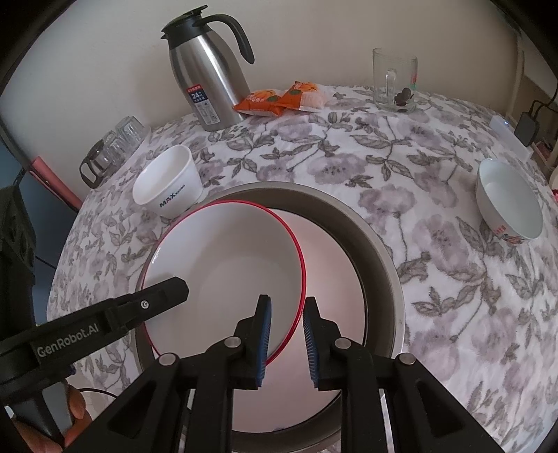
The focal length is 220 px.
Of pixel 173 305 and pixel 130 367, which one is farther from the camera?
pixel 130 367

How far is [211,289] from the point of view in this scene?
0.554 ft

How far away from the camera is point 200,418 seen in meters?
0.04

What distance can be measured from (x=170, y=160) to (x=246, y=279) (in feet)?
0.88

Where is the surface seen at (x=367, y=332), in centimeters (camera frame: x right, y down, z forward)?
(5.4, 5.5, 12.1)

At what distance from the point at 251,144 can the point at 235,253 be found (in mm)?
231

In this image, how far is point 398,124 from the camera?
0.892 ft

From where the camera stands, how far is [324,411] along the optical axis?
10.4 cm

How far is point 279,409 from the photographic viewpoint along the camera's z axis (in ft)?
0.37

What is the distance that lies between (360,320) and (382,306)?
0.057 feet

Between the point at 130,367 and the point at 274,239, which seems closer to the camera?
the point at 274,239

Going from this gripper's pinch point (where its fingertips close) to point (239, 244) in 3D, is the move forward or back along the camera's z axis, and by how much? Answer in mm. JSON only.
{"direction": "forward", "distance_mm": 35}

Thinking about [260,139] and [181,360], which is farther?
[260,139]

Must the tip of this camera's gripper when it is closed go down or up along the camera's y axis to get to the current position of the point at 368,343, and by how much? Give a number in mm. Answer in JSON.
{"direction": "down", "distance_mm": 25}

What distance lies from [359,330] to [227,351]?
3.42 inches

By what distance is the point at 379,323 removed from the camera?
0.12m

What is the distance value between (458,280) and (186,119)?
2.203 ft

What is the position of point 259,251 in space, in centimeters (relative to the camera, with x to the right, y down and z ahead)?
(-1.7, 0.5, 16.1)

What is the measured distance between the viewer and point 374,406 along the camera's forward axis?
45 millimetres

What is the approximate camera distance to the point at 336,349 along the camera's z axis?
7.5 cm

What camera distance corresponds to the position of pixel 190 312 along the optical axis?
0.15 m

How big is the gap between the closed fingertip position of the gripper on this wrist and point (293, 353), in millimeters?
46

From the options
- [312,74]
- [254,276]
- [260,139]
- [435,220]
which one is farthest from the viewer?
[312,74]

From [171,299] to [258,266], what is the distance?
7.1 centimetres

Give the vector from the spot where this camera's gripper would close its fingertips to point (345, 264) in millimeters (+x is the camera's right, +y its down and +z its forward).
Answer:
(43, -23, 15)

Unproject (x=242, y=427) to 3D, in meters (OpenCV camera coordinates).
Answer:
(-0.028, 0.128, 0.109)

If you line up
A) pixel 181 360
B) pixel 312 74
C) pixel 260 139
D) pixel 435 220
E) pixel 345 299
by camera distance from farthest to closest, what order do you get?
pixel 312 74, pixel 260 139, pixel 435 220, pixel 345 299, pixel 181 360
